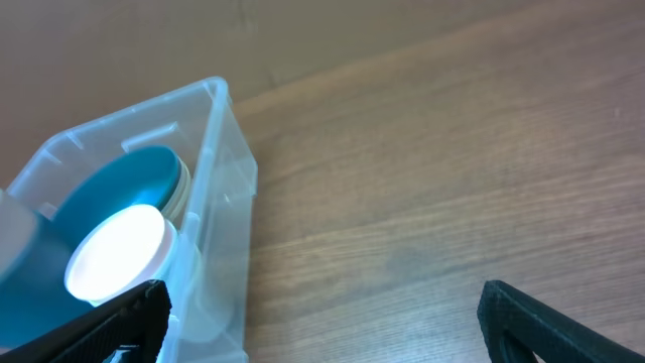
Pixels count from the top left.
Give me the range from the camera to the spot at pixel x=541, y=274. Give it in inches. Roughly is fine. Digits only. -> 11
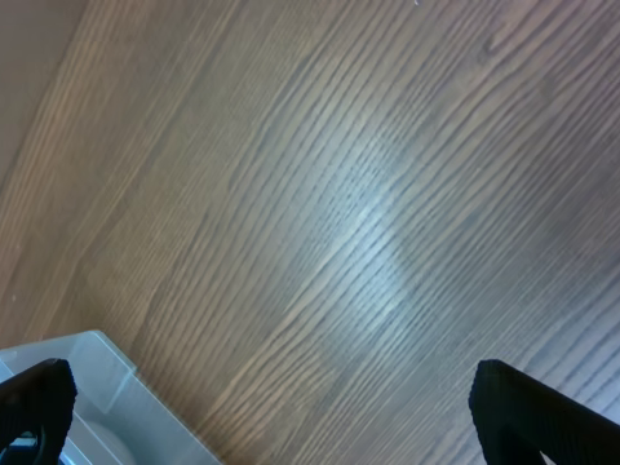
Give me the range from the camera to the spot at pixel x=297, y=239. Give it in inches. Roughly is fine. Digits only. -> 15
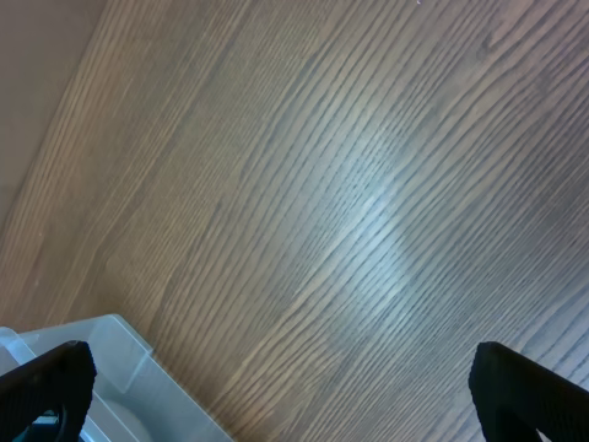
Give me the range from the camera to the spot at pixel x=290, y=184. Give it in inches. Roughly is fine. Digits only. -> 15
